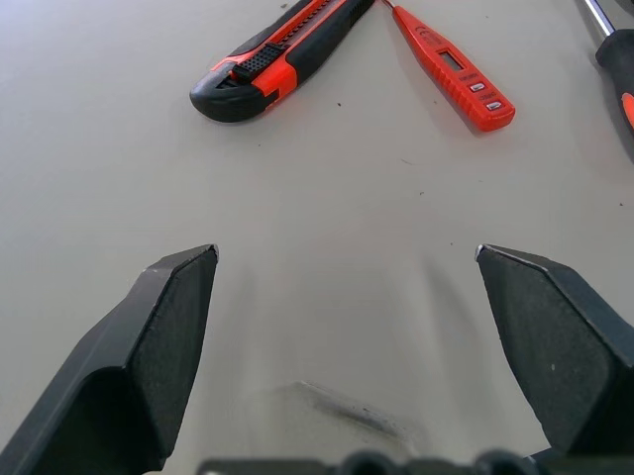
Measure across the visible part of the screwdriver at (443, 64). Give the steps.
Physical size ≈ 1.8 cm
Opposite edges: (432, 75), (458, 51)
Apparent size = √((458 − 432)² + (75 − 51)²) = 35 px
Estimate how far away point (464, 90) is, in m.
0.18
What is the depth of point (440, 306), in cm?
13.6
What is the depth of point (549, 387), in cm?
7.1
